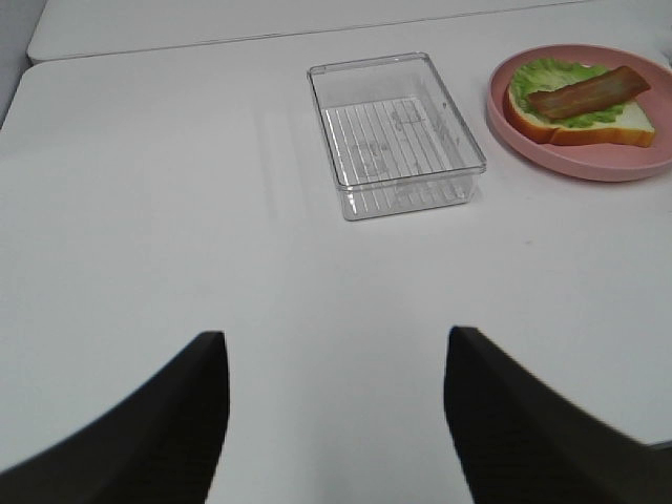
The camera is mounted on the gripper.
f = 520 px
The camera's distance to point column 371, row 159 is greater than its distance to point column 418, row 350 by 14.1cm.
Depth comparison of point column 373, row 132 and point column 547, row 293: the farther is point column 373, row 132.
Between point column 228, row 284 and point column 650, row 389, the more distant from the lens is point column 228, row 284.
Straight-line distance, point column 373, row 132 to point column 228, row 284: 23.5cm.
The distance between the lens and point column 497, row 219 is 47.4cm.
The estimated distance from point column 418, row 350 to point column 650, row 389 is 16.2cm.
